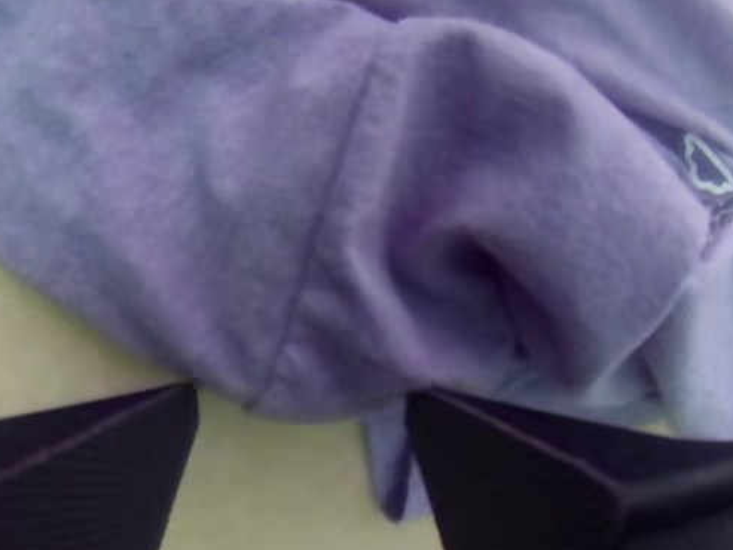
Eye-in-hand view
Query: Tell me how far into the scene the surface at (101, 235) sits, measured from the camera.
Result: about 3.6 in
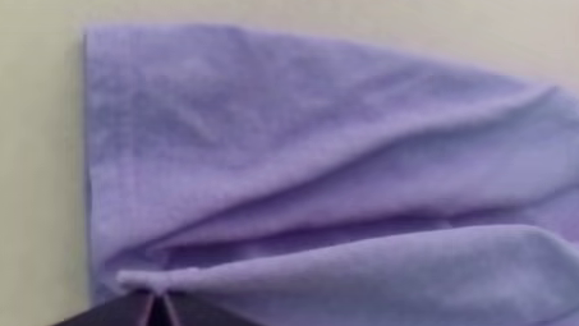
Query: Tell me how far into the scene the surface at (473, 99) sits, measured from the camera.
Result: about 11.1 in
